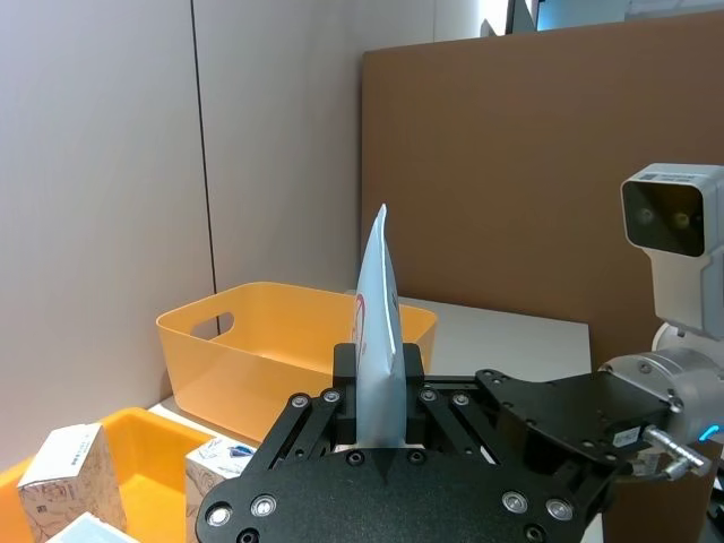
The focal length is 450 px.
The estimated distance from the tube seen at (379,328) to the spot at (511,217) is 75.6 centimetres.
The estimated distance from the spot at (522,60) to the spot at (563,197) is 24.9 centimetres.
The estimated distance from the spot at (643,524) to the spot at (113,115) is 107.3 centimetres.
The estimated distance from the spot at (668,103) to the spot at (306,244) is 63.4 centimetres.
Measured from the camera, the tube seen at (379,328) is 15.6 centimetres away.
